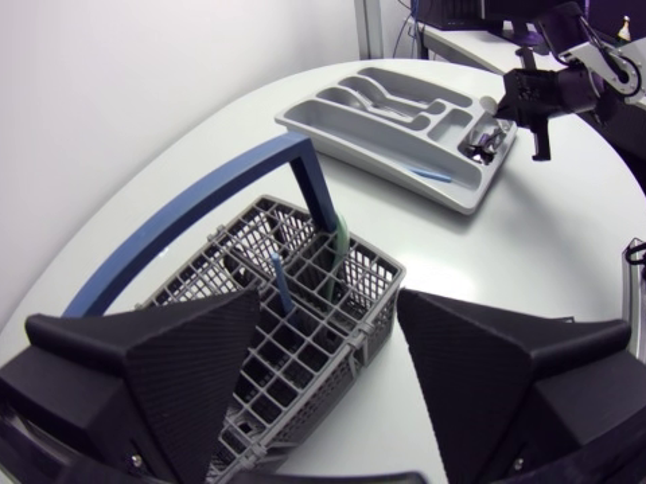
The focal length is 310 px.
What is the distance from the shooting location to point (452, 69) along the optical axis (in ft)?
2.22

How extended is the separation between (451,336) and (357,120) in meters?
0.47

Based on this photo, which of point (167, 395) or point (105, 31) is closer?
point (167, 395)

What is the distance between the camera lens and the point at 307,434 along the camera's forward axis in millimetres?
231

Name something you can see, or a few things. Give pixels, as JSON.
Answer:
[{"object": "grey mesh basket", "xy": [381, 274]}]

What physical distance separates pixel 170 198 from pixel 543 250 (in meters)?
0.59

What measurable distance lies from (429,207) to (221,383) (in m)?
0.37

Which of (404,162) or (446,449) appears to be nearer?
(446,449)

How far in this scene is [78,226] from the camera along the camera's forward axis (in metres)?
0.50

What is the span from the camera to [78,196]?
478 mm

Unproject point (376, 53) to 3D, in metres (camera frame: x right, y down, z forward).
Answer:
(0.158, -0.561, 0.774)

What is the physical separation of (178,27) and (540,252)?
801mm

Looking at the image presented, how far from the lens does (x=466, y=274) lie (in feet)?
1.05

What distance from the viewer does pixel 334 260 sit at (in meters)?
0.23

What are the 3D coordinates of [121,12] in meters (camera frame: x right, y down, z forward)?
(-0.405, -0.441, 0.372)

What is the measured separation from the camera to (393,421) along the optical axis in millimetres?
241

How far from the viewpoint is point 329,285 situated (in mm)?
220

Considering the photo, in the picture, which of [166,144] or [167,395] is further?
[166,144]
